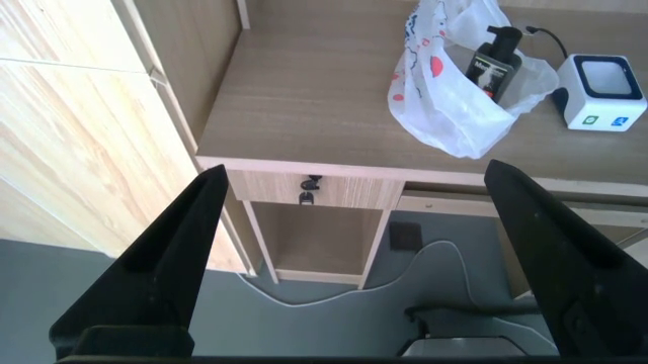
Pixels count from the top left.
depth of the spot at pixel (336, 233)
(Unit: cm) 104.1cm from the camera.
From this vantage point, how far off is the spot at pixel (228, 67), in cm? Estimated at 58.6cm.
Along the viewing direction, how far away is the spot at pixel (603, 125), in cm? About 50.6cm from the camera.
